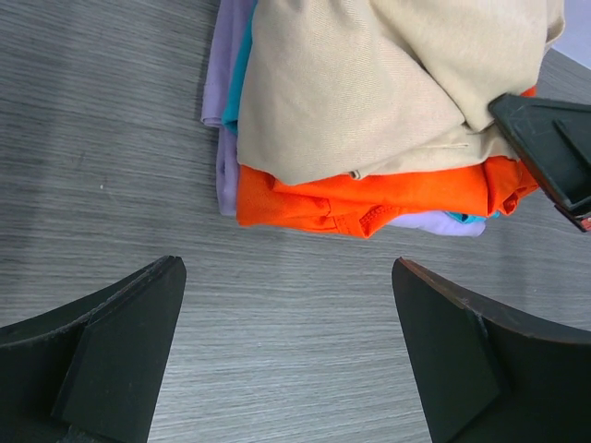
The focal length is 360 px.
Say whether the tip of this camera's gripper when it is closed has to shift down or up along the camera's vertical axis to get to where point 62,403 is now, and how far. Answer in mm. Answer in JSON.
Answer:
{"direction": "down", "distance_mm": 18}

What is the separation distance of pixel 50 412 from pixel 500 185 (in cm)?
28.4

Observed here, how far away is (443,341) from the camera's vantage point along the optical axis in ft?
0.331

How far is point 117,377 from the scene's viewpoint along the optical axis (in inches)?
3.67

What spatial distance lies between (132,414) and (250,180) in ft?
0.400

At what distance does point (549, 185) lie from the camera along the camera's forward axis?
0.221 meters

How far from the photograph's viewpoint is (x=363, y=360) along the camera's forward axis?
0.885ft

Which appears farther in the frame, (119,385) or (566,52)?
(566,52)

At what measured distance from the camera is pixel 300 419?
0.245m

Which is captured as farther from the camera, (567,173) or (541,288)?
(541,288)

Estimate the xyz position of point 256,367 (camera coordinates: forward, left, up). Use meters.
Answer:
(0.233, 0.026, -0.093)

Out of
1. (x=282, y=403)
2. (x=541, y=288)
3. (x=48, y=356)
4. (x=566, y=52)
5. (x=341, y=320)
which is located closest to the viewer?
(x=48, y=356)

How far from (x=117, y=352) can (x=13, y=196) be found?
0.449ft

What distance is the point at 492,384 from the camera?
76 millimetres

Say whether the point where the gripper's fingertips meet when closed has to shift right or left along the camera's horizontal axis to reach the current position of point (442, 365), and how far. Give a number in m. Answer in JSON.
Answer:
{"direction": "right", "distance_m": 0.045}

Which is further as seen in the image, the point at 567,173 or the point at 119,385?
the point at 567,173

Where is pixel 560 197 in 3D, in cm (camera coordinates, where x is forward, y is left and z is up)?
(22.0, -16.1, 1.6)

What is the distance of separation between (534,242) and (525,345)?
1.193 ft

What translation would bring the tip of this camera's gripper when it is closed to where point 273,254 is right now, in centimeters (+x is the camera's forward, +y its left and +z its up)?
(9.2, 1.2, -0.2)

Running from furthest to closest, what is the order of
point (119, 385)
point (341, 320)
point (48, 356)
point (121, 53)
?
point (341, 320) > point (121, 53) > point (119, 385) > point (48, 356)

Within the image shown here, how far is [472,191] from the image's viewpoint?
0.836 ft

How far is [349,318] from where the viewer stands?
0.266 meters

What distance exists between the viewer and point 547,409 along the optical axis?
0.062 meters

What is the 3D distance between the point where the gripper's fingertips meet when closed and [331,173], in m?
0.057

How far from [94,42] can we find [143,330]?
0.172 metres

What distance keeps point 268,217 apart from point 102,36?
137 millimetres

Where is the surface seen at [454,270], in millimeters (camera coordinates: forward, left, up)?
(316, -139, -41)
